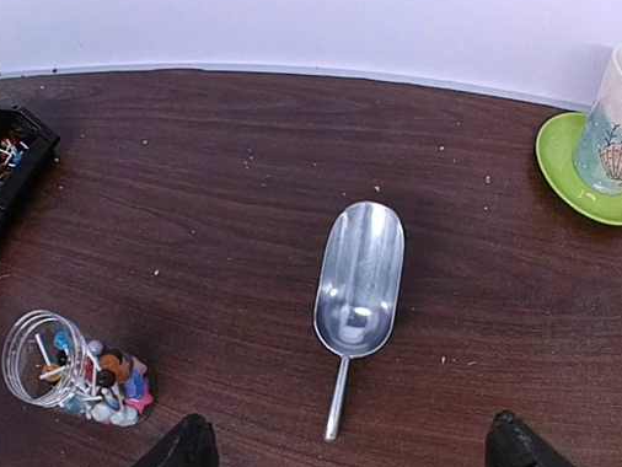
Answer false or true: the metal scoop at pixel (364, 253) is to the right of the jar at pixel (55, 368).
true
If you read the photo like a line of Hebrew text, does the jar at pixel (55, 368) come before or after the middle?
after
